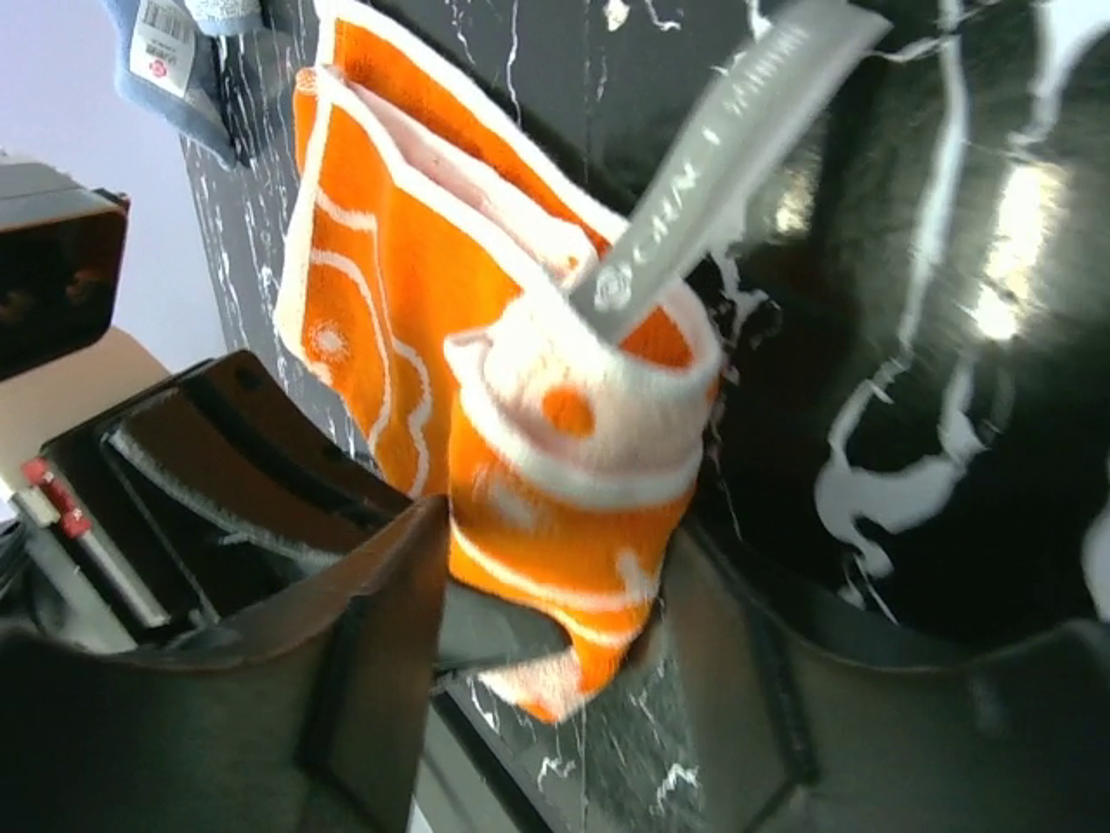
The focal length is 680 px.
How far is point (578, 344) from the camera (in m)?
0.116
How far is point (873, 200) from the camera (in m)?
0.097
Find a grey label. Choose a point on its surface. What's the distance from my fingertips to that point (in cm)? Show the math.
Where the fingertips would meet: at (553, 512), depth ≈ 14.9 cm
Grey label: at (729, 157), depth ≈ 9.9 cm
Ahead = object depth - fingertip depth = 9.9 - 14.9 = -5.0 cm
Right of the fingertips ≈ 2.6 cm
Down from the fingertips ≈ -5.8 cm
Straight-line distance = √(ahead² + right² + down²) = √((-5.0)² + 2.6² + (-5.8)²) = 8.1 cm
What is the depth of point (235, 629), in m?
0.079
